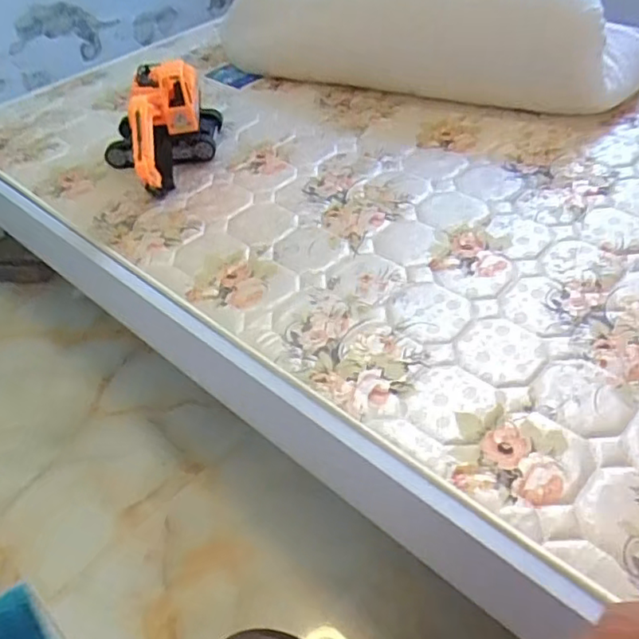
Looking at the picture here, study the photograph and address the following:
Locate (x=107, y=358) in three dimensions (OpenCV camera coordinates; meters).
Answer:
(-0.526, 0.096, 1.495)

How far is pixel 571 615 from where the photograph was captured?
2.017ft

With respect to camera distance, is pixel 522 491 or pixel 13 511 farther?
pixel 13 511

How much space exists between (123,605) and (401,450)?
26.00 inches

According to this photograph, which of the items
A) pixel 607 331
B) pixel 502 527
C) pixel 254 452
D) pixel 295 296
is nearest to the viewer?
pixel 502 527

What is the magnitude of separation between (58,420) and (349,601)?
840mm

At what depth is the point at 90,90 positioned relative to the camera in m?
1.573

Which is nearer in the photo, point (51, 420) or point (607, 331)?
point (607, 331)

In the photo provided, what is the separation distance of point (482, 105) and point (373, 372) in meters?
0.911

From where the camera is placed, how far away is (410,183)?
1223 millimetres

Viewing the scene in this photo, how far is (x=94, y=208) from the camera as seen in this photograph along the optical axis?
1207 millimetres

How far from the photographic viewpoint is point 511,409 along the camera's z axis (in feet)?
2.654

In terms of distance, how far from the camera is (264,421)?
3.015 ft

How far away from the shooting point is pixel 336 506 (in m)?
1.071

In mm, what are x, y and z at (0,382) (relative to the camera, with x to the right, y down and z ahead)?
(-798, 158, 1504)

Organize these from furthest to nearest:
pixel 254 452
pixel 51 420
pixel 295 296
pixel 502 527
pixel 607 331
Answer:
pixel 51 420 → pixel 254 452 → pixel 295 296 → pixel 607 331 → pixel 502 527

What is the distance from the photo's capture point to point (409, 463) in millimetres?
745

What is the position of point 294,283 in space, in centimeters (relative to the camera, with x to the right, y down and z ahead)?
(-4.3, -6.2, 102.9)

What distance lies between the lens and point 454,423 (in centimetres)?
79.5

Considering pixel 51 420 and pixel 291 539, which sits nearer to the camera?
pixel 291 539

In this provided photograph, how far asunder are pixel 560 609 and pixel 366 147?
101.7 cm

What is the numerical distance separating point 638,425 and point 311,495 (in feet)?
1.804

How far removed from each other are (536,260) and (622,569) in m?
0.539
